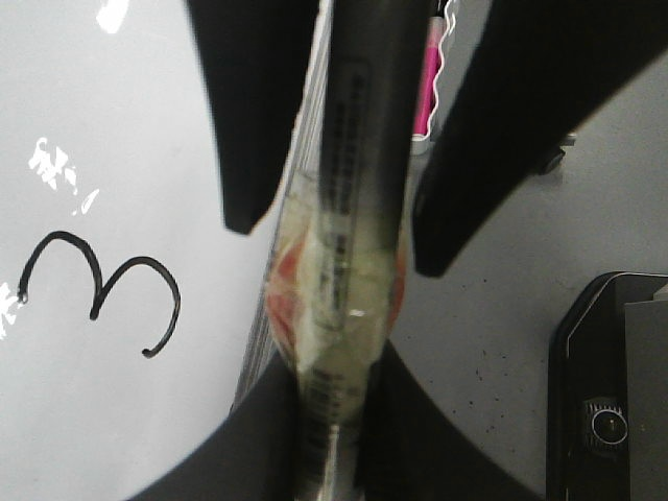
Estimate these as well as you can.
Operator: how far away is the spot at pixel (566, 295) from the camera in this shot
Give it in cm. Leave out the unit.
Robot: 102.6
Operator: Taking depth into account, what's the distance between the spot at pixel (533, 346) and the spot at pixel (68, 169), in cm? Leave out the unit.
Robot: 96.5
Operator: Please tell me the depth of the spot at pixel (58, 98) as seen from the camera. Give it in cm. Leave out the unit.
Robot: 21.6
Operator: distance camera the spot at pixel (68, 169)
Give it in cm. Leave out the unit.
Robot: 21.5
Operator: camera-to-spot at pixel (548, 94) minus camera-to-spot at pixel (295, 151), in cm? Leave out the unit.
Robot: -23.3
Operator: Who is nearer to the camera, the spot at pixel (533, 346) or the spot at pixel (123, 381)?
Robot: spot at pixel (123, 381)
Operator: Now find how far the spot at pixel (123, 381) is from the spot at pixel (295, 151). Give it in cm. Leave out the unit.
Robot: 14.6
